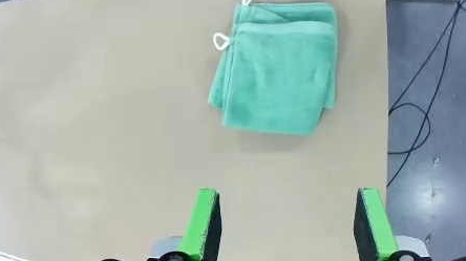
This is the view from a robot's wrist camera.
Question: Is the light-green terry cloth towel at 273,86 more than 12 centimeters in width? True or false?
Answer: True.

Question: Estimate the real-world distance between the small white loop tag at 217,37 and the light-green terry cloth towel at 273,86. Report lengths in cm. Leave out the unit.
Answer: 14.7

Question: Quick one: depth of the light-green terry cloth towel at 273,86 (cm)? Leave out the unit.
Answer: 58.9

